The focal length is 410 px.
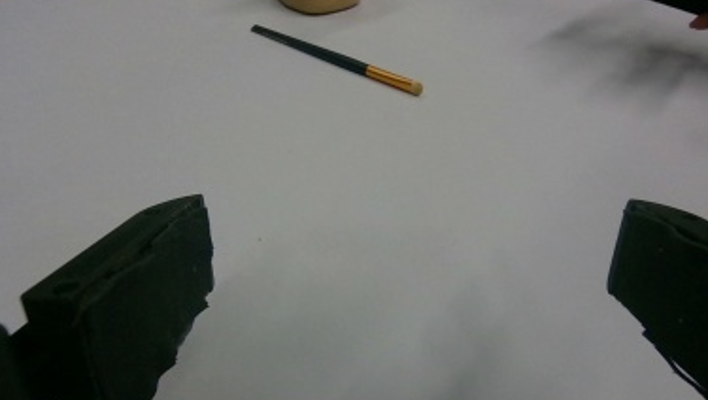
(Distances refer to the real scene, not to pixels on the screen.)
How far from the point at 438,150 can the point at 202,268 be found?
180 mm

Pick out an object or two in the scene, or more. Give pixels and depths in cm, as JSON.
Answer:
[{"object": "brush", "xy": [335, 59], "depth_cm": 30.0}]

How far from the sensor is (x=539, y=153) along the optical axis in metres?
0.249

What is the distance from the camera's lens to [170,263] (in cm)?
7.6

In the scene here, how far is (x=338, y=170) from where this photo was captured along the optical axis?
0.725 feet

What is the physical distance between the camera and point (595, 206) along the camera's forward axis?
0.219 meters

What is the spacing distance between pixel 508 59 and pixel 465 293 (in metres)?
0.244

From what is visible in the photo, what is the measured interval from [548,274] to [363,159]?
0.111 metres

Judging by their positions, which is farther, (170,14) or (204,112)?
(170,14)

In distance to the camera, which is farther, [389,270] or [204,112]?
[204,112]

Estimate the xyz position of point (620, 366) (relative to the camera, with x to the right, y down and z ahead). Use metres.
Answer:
(0.104, 0.065, 0.155)

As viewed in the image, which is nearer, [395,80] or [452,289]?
[452,289]

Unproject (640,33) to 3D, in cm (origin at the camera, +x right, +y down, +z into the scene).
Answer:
(30.2, -17.6, 41.4)

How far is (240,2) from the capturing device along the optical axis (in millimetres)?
368

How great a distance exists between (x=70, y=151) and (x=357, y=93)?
0.167 metres

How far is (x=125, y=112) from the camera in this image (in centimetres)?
24.0

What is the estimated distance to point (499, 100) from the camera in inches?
11.38

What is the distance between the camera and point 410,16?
383mm
